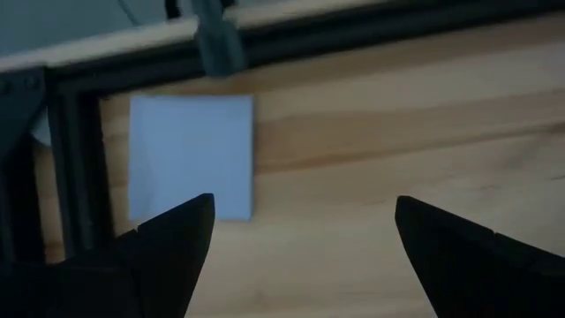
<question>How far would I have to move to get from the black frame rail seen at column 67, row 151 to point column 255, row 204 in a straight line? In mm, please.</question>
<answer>My estimate is 118 millimeters.</answer>
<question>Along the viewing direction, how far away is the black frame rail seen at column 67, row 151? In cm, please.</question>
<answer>Roughly 17 centimeters.</answer>
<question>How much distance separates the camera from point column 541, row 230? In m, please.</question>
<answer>That's 0.16 meters.</answer>
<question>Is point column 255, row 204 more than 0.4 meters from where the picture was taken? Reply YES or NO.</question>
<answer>NO</answer>
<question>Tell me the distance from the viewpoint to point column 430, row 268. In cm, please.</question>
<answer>I'd say 9 centimeters.</answer>
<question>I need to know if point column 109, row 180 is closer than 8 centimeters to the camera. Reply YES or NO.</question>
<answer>NO</answer>
